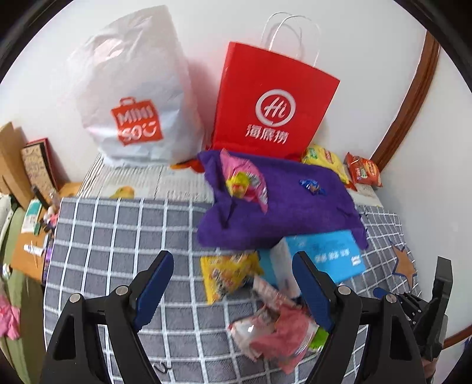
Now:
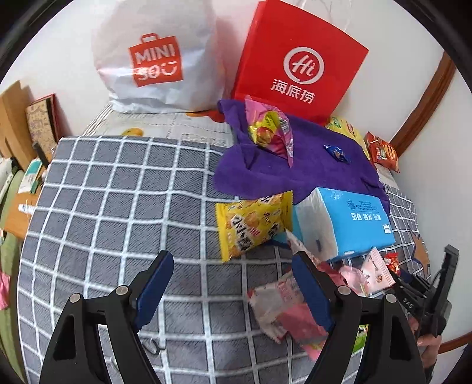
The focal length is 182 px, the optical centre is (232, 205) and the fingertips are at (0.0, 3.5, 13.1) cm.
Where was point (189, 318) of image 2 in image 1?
[187, 346]
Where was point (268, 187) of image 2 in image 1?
[244, 236]
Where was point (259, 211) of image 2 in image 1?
[231, 268]
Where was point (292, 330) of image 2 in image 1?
[264, 352]
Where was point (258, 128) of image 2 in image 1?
[233, 184]
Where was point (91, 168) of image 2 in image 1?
[94, 229]
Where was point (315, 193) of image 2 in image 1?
[282, 243]
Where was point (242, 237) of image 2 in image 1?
[220, 287]
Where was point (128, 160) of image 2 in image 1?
[125, 221]
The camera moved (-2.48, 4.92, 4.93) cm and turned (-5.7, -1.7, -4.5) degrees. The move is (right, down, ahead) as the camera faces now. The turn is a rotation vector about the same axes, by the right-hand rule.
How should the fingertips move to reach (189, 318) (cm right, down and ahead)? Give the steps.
Match in image 1: (187, 346)
Lens distortion: too large to triangulate
Estimated depth ≈ 14.0 cm
Right of the camera ≈ -4.0 cm
Down from the camera ≈ 10.4 cm
From the fingertips = (right, down, depth) − fingertips = (-4.0, 10.4, 14.0) − (0.0, 3.5, 13.1) = (-4.0, 6.9, 0.9) cm
Between the fingers? no
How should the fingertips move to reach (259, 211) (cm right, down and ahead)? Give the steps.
Match in image 1: (231, 268)
Lens distortion: too large to triangulate
Estimated depth ≈ 17.0 cm
Right of the camera = (x − centre x) × depth / focal length = (259 − 232) × 17.0 / 182 = 2.5 cm
Down from the camera = (y − centre y) × depth / focal length = (211 − 205) × 17.0 / 182 = 0.6 cm
From the fingertips = (right, down, depth) − fingertips = (2.5, 0.6, 17.0) − (0.0, 3.5, 13.1) = (2.5, -2.9, 3.9) cm
Between the fingers? no
